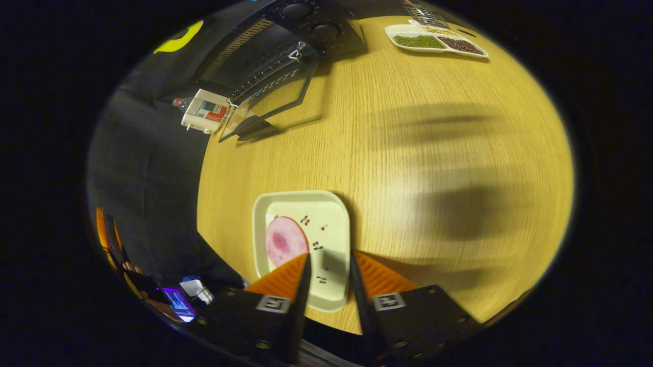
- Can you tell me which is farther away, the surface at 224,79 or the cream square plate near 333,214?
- The surface at 224,79.
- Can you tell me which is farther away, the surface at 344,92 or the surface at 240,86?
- The surface at 240,86.
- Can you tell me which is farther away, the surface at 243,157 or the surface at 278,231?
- The surface at 243,157.
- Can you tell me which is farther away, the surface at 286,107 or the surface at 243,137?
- The surface at 243,137.
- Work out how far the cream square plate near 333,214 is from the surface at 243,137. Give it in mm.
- 220 mm.
